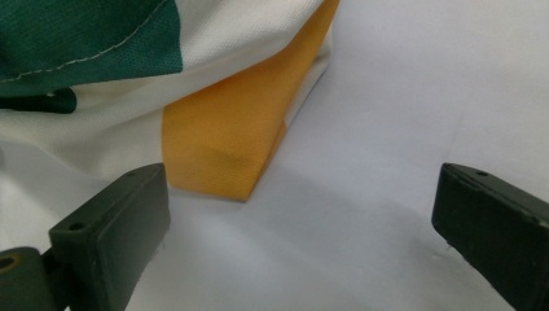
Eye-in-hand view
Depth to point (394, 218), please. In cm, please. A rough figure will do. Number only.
12

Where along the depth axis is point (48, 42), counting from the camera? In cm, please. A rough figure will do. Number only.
7

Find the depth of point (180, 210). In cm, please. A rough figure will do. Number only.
13

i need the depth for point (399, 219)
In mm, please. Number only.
116

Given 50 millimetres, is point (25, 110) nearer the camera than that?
No.

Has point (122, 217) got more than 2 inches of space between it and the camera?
Yes.

